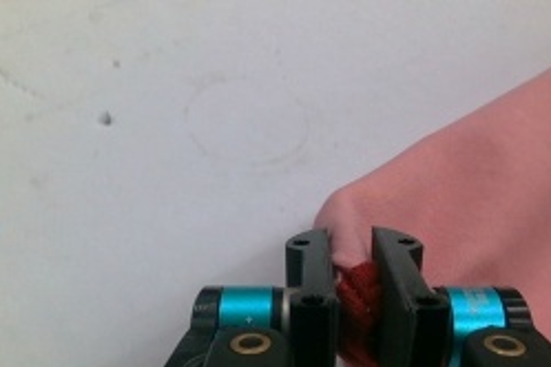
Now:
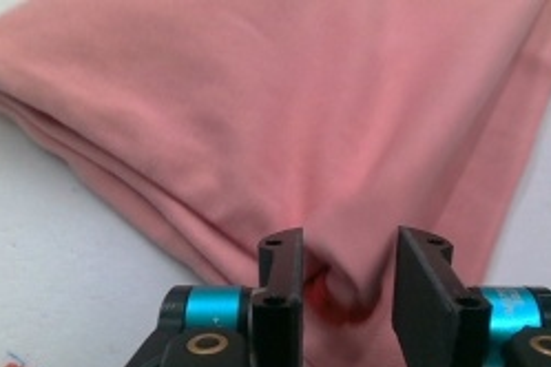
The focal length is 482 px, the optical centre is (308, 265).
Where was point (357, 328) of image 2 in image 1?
moved
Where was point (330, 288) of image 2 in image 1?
moved
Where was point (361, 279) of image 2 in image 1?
moved
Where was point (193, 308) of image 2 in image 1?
on the gripper
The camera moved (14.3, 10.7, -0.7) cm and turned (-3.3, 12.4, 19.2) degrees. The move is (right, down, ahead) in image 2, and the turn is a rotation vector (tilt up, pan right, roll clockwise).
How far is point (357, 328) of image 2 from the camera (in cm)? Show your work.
Match in image 1: it moved, so can't triangulate
Estimated depth ≈ 11.2 cm
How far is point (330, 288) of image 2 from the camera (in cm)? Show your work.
Match in image 1: it moved, so can't triangulate
Estimated depth ≈ 11.4 cm
